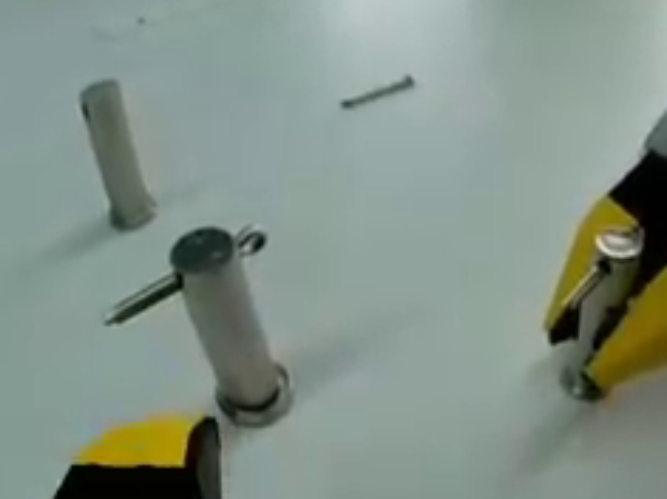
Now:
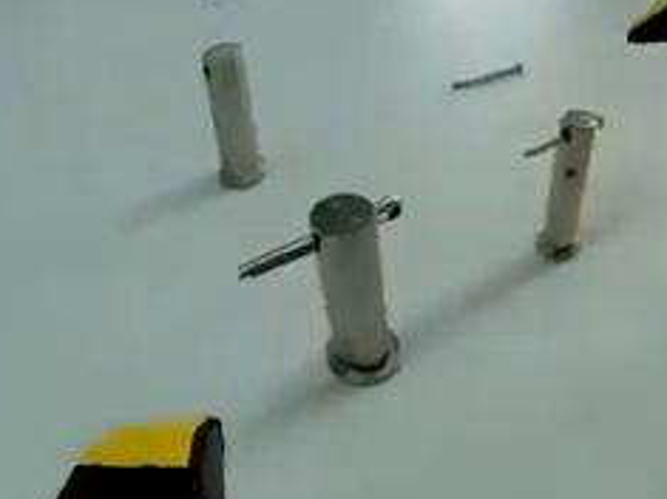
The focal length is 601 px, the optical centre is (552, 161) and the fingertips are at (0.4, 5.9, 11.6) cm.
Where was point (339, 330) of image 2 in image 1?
[221, 370]
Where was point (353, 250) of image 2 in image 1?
[218, 287]
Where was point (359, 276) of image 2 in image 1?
[228, 313]
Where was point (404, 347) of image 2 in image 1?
[295, 380]
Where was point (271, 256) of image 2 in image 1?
[135, 300]
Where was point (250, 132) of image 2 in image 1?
[134, 171]
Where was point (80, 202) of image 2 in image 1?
out of view
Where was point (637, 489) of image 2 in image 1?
out of view
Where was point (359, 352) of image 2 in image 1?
[245, 392]
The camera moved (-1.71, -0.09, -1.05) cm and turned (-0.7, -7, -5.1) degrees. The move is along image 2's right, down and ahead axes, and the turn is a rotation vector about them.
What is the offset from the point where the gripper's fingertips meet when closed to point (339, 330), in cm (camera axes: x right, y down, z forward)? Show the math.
Match in image 1: (221, 370)
Lens distortion: too large to triangulate
Depth ~ 17.1 cm
Right of the camera ~ -6.5 cm
Down from the camera ~ 5.2 cm
Offset = (right, down, depth) - fingertips = (-6.5, 5.2, 17.1) - (0.4, 5.9, 11.6) = (-6.9, -0.7, 5.5) cm
Would the fingertips close on that exact spot? no
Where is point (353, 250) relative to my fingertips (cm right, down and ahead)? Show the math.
Match in image 1: (218, 287)
Lens distortion: too large to triangulate
Depth ~ 15.4 cm
Right of the camera ~ -5.3 cm
Down from the camera ~ 2.4 cm
Offset = (right, down, depth) - fingertips = (-5.3, 2.4, 15.4) - (0.4, 5.9, 11.6) = (-5.7, -3.5, 3.8) cm
Would the fingertips close on that exact spot? no
